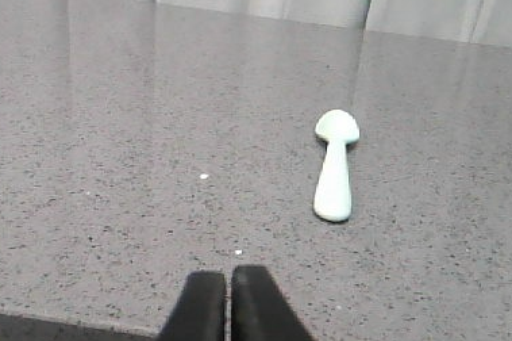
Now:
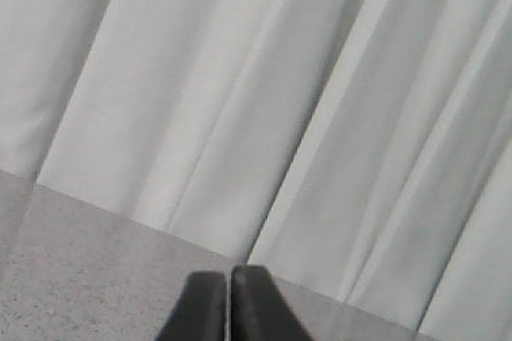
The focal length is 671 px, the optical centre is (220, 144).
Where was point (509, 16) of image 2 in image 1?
out of view
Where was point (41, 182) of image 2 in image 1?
[160, 0]
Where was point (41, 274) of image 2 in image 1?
[182, 65]
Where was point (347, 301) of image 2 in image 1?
[471, 38]
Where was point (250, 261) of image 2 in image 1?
[368, 26]
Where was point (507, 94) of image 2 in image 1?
out of view
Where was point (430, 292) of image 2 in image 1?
out of view
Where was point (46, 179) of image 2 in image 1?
out of view
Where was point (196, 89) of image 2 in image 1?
out of view
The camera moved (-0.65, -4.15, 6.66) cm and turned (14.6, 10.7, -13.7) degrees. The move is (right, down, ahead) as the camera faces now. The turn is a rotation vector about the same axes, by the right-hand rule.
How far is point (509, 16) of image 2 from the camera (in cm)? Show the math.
In image 1: out of view, so can't triangulate
Depth ≈ 77.0 cm
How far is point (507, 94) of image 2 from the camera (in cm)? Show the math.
In image 1: out of view, so can't triangulate
Depth ≈ 81.3 cm
